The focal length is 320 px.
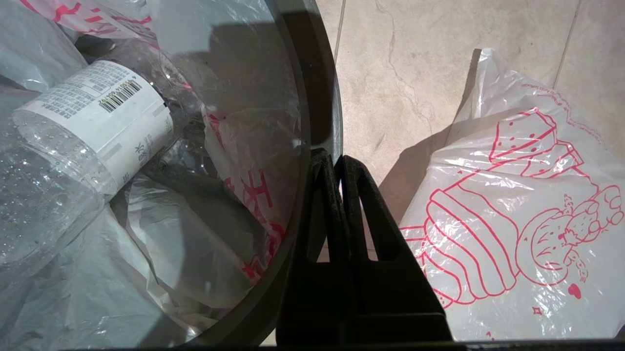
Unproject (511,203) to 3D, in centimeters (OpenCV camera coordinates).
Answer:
(20.8, 2.6, 33.0)

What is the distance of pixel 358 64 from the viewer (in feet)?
1.240

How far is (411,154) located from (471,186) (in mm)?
99

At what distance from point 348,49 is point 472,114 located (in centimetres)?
17.7

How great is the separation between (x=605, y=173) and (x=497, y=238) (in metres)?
0.135

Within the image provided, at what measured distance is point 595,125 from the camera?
43.3cm

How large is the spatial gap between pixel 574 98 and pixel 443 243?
29.2 cm

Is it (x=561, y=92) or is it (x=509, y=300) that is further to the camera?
(x=561, y=92)

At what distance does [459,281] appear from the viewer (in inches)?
13.44

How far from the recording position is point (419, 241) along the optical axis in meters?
0.328

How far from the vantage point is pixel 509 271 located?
14.05 inches

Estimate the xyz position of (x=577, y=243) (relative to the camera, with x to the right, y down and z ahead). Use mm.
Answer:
(306, 75, 364)

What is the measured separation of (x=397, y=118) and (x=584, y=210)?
22.8 cm

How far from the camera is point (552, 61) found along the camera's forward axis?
40.2 cm

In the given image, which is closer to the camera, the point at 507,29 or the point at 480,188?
the point at 480,188

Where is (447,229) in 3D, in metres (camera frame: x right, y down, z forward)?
(0.141, 0.055, 0.333)

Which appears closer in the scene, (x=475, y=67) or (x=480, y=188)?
(x=480, y=188)

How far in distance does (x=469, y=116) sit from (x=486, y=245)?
163 millimetres

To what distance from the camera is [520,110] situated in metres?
0.343

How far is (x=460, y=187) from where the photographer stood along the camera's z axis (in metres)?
0.334

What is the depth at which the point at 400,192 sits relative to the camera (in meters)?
0.427
